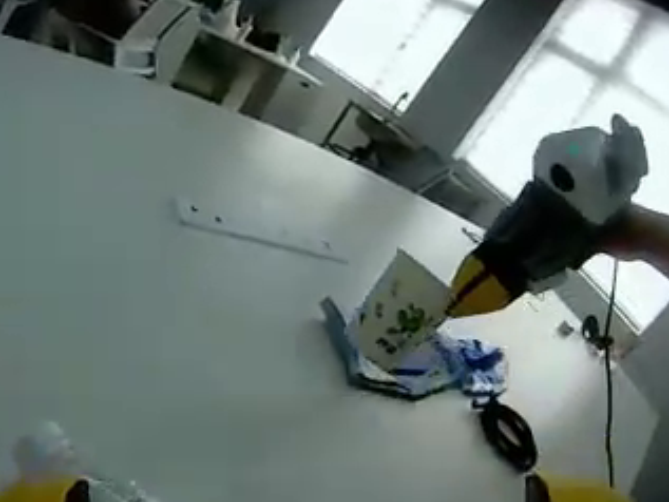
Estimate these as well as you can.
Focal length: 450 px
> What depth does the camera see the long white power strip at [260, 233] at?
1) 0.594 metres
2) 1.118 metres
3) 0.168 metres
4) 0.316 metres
1
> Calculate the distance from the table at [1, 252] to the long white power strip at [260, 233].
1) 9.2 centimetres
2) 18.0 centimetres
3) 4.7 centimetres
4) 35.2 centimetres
4
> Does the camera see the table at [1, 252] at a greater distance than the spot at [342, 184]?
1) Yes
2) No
2
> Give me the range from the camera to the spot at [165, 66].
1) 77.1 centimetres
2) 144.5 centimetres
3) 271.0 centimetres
3
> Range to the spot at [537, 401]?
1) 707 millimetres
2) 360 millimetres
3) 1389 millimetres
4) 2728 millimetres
1
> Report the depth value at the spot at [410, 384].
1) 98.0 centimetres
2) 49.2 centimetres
2
